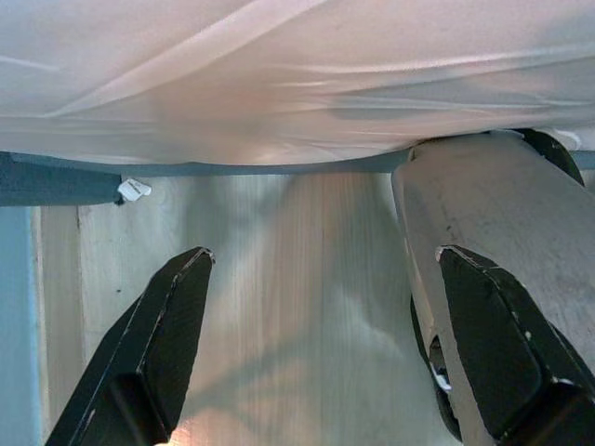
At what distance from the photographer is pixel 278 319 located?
0.53m

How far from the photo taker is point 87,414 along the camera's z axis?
2.40 inches

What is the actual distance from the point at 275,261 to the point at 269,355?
13.3 cm

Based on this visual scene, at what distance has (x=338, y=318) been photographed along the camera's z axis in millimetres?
511

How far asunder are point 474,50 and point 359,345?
43.9cm

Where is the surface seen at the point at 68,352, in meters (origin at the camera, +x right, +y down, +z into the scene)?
(-0.330, 0.185, 0.534)

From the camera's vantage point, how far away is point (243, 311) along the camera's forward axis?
0.54 meters

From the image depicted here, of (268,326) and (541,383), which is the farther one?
(268,326)

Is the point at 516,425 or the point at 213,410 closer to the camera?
the point at 516,425

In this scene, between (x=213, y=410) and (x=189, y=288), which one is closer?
(x=189, y=288)

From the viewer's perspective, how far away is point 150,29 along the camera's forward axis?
0.11 metres

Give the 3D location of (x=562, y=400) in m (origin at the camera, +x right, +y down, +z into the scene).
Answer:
(0.045, 0.031, 0.066)

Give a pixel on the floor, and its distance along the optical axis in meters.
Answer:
(278, 308), 0.527 meters

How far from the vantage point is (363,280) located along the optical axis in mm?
504

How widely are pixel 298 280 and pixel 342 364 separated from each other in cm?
12.8

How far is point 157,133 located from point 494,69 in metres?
0.18

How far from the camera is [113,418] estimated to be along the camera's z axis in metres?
0.07

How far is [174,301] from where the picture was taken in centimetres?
8.1
